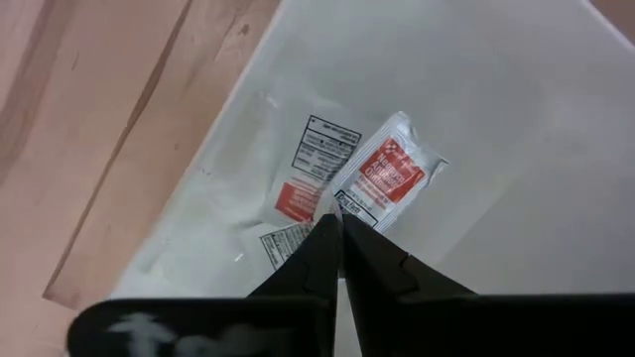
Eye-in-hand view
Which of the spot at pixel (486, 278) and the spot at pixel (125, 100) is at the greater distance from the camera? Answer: The spot at pixel (486, 278).
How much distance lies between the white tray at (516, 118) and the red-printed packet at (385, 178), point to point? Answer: 6.7 cm.
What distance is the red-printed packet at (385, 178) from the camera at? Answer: 13.7 cm.
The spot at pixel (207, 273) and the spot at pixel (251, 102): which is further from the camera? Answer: The spot at pixel (207, 273).
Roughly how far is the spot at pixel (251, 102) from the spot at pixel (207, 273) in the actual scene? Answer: 8.7 cm.
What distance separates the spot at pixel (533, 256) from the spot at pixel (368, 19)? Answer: 14.6 cm.
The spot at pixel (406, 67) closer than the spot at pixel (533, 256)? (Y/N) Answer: Y.
